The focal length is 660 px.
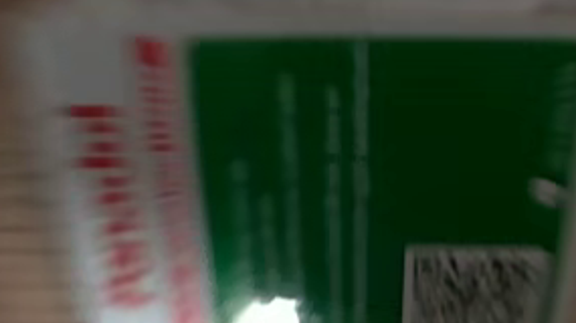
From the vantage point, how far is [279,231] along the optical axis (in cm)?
5.7

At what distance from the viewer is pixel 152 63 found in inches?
2.05

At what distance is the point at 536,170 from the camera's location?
5.2 cm

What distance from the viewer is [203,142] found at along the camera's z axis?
0.054 metres

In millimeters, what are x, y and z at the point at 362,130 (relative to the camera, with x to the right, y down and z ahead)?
(6, -2, 52)

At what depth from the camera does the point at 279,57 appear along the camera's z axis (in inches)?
2.00

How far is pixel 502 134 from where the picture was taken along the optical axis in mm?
51

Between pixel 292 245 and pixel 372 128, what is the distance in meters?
0.013

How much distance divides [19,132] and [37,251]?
1.8 cm

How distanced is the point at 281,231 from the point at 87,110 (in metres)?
0.019

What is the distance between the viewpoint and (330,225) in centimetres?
5.6

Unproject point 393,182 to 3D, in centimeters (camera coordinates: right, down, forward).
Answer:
(0.9, 0.2, 5.4)

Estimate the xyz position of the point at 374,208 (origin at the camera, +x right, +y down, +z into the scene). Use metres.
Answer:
(0.007, 0.004, 0.055)

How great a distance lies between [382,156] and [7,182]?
0.056 m

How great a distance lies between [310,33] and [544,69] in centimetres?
1.8

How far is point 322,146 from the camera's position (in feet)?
0.175

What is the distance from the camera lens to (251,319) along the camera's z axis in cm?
6.2

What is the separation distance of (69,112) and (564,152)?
4.0cm
